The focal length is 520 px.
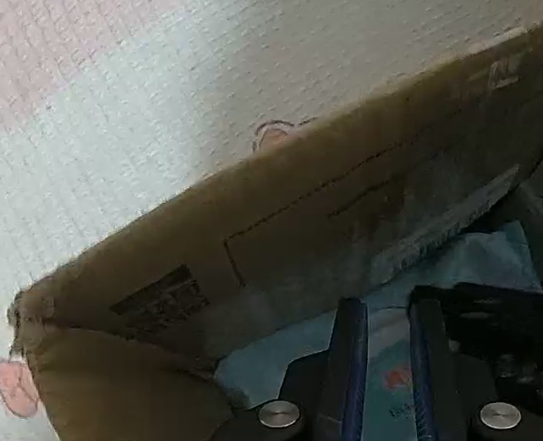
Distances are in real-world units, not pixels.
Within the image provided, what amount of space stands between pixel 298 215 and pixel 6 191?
25.2 centimetres

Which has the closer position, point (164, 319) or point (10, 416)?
point (164, 319)

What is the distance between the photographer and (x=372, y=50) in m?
0.320

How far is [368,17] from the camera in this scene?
32.4cm

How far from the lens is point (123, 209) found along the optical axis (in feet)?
0.990

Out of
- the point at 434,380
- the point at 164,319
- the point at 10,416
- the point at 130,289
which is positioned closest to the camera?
the point at 434,380

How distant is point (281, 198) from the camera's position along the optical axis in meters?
0.115

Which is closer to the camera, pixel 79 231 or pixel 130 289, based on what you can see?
pixel 130 289

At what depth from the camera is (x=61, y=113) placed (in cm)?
31.3

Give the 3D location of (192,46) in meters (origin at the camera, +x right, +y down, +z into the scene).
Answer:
(-0.055, -0.110, 0.321)

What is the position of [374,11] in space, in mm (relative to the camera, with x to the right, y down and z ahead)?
(65, -140, 324)

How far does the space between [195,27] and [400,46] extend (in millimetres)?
136

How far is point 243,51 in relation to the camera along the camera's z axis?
1.056 ft

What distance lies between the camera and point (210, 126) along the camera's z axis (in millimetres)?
314

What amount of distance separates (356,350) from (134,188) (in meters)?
0.230

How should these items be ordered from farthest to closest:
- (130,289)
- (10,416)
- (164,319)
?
(10,416), (164,319), (130,289)

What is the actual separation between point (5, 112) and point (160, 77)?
0.109m

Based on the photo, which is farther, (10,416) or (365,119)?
(10,416)

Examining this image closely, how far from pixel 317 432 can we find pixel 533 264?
197 mm

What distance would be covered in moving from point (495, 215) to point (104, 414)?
0.671 feet

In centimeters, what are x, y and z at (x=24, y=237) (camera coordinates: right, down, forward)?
(-15.5, 1.3, 29.7)

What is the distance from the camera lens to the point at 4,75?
29.5 centimetres

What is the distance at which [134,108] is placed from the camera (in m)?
0.315
